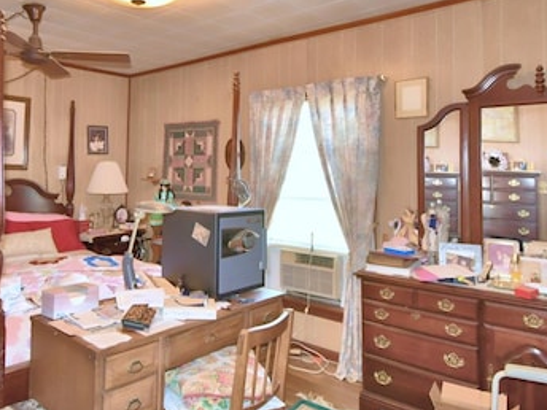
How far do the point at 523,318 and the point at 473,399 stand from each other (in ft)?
1.59

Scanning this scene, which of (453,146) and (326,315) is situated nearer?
(453,146)

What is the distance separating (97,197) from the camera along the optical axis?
16.4ft

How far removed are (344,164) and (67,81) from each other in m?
3.10

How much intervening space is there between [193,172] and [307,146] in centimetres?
135

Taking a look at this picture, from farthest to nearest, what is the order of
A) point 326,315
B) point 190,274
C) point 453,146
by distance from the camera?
point 326,315, point 453,146, point 190,274

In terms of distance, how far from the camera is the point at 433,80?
10.5ft

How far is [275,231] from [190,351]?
2.28 metres

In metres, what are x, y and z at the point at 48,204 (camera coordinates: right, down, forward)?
(-2.32, -0.01, 4.40)

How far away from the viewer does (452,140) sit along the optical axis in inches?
123

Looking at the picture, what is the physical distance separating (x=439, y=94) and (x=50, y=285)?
9.36 ft

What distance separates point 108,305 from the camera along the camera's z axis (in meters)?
2.00

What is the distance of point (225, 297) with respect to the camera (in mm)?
2148

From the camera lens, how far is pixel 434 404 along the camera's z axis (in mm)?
2512

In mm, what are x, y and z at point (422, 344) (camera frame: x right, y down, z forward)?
(829, 780, 2840)

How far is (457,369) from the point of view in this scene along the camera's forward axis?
2.75 m

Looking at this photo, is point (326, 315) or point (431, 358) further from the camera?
point (326, 315)

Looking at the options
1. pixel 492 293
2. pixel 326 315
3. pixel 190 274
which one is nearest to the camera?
pixel 190 274

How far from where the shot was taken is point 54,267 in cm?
323

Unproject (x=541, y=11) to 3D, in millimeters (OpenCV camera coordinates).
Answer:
(1574, -1163, 2797)

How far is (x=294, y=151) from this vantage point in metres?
3.96

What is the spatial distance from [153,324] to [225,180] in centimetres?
264
